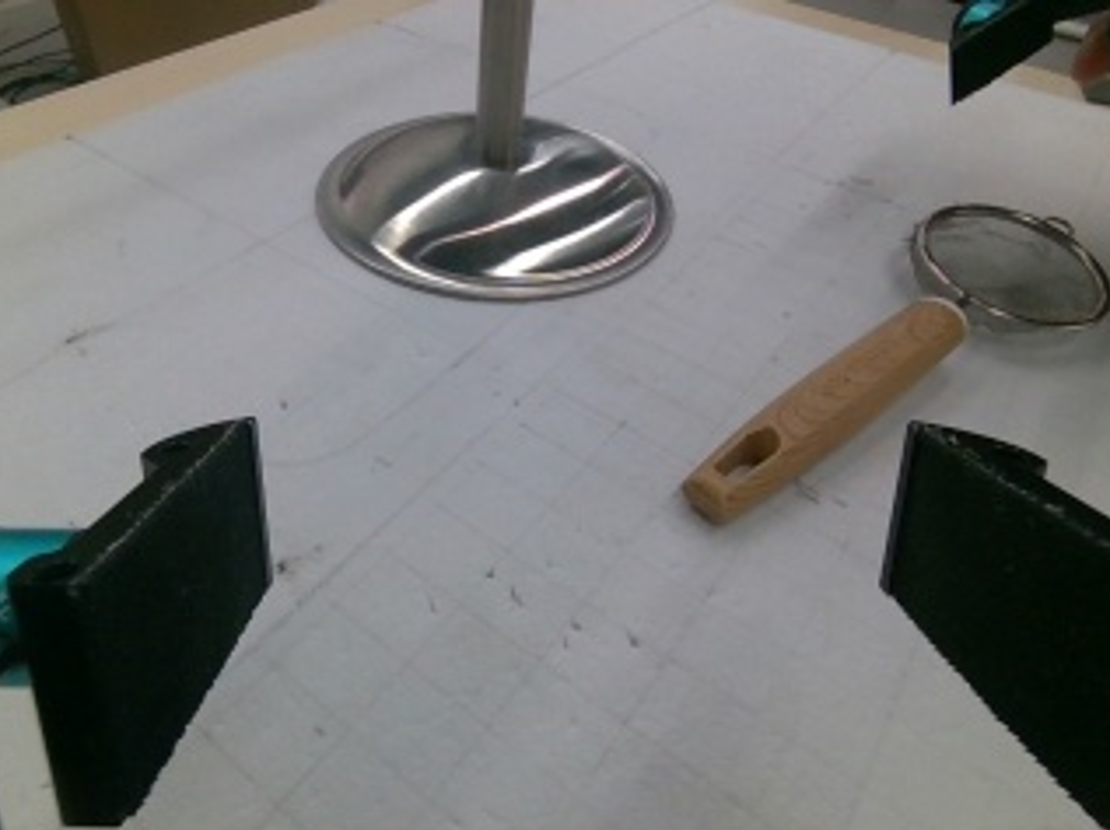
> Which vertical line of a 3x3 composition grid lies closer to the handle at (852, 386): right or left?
Right
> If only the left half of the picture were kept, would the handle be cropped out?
Yes
